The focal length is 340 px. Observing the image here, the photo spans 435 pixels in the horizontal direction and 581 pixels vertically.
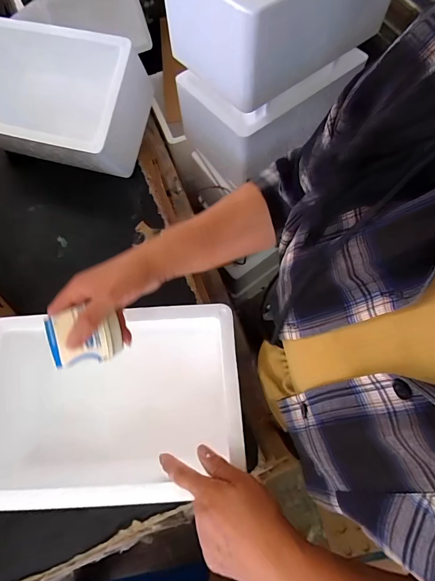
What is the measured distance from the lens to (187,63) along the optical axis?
551 millimetres

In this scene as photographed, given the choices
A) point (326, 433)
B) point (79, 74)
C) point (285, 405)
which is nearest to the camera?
point (326, 433)

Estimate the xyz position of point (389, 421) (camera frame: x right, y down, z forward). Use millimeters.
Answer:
(112, 83, 241)

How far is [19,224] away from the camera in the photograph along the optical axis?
71.4 centimetres

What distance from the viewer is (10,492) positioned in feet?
1.375

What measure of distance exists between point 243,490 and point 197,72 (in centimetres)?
60.7

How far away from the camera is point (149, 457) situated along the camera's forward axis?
57.7 cm

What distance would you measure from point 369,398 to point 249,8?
1.485ft

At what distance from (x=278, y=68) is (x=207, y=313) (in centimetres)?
37.9

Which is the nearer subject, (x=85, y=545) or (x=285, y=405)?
(x=285, y=405)

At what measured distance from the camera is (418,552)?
0.239m

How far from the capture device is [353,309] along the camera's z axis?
0.871 feet

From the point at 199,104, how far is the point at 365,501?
63.3cm

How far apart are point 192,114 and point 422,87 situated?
0.539 m

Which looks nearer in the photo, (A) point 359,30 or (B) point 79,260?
(A) point 359,30

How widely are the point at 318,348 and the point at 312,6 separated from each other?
1.501 ft

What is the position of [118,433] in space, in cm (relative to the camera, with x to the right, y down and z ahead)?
(-16.1, 22.2, 57.1)

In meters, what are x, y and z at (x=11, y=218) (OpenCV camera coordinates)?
(-0.451, -0.160, 0.704)

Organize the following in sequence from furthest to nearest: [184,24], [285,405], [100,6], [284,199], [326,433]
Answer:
[100,6], [184,24], [284,199], [285,405], [326,433]

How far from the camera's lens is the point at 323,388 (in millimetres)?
288

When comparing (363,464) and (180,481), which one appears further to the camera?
(180,481)

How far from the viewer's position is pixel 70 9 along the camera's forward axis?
0.708 meters

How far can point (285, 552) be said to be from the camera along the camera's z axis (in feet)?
1.152
